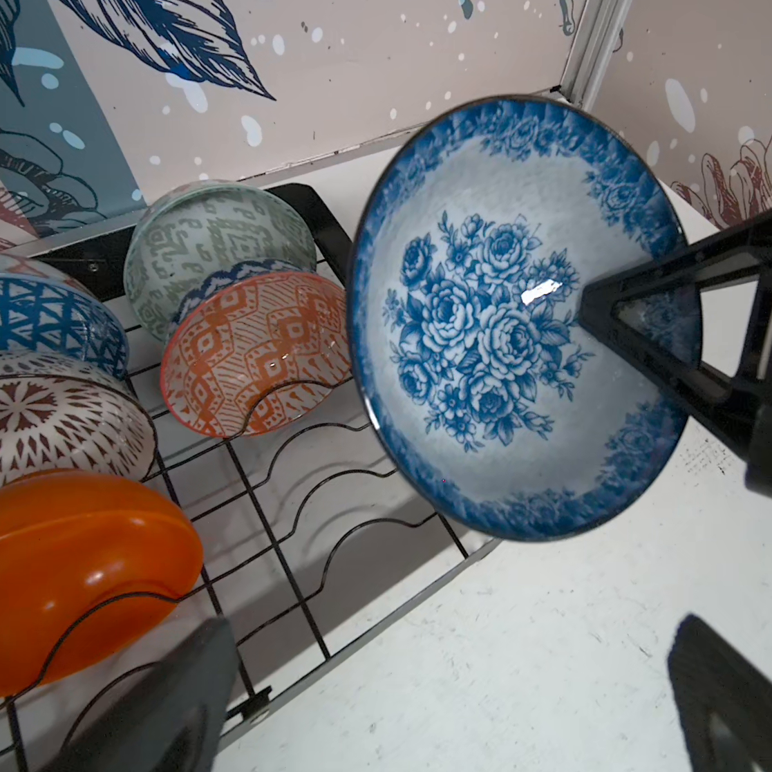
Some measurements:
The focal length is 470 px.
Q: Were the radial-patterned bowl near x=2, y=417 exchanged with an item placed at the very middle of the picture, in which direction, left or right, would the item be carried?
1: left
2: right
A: 1
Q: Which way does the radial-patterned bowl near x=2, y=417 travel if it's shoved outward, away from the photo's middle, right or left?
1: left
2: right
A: 1
